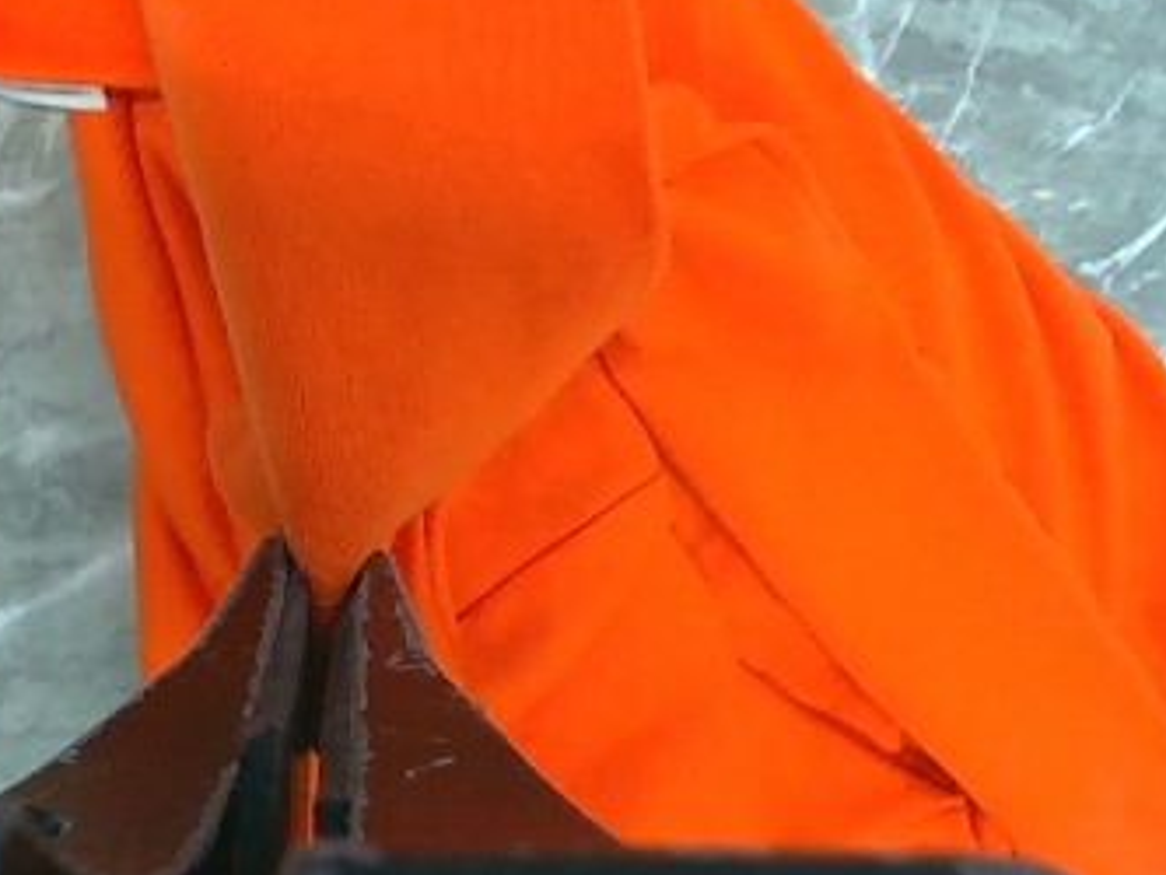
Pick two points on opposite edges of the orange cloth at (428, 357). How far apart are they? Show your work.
True size ≈ 17.6 cm
Edges: (140, 578), (835, 47)
Size in pixels = sqrt((835 - 140)^2 + (578 - 47)^2) = 875 px
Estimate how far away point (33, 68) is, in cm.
21.4
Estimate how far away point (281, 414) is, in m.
0.17
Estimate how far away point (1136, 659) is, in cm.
33.6
